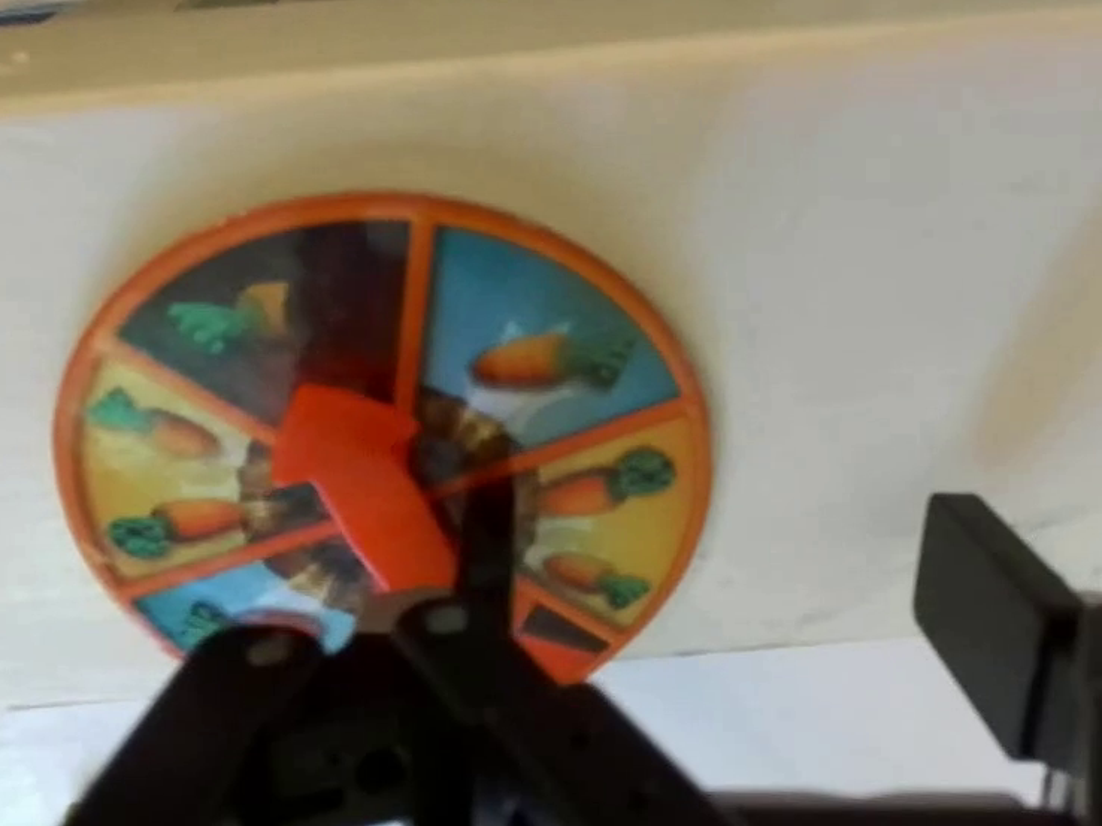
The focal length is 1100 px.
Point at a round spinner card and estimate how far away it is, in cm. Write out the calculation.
Pixel: (365, 315)
Endpoints: (58, 404), (708, 455)
Span in pixels = sqrt((708 - 58)^2 + (455 - 404)^2) = 652 px
True span: about 9.4 cm
Depth = focal length * true span / span in pixels = 1100 * 9.4 / 652 = 15.9 cm
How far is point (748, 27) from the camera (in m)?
0.139
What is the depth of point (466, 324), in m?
0.152
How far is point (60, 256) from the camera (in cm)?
14.5
